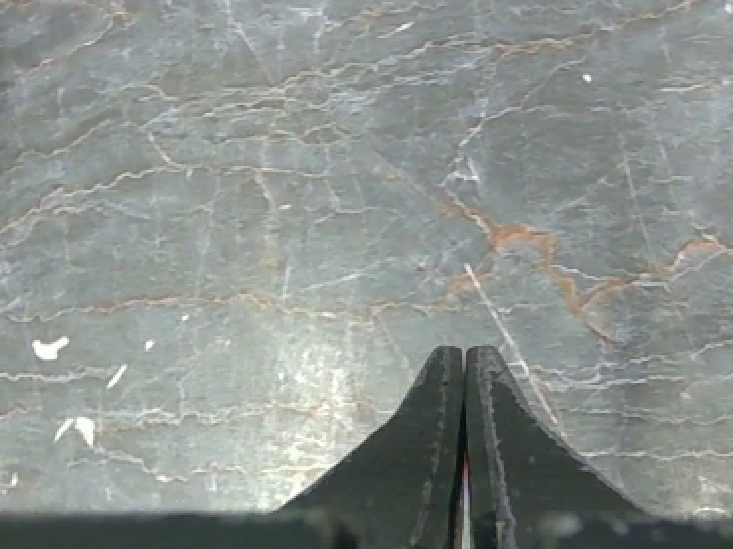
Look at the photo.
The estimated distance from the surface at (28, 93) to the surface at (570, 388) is 6.9in.
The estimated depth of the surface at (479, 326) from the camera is 8.6in.
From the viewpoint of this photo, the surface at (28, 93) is 10.1in away.
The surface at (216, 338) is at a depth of 9.4in.
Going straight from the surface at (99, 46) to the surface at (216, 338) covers 3.5in.
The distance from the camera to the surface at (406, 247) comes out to 8.9in.
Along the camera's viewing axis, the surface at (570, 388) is 8.3in out.
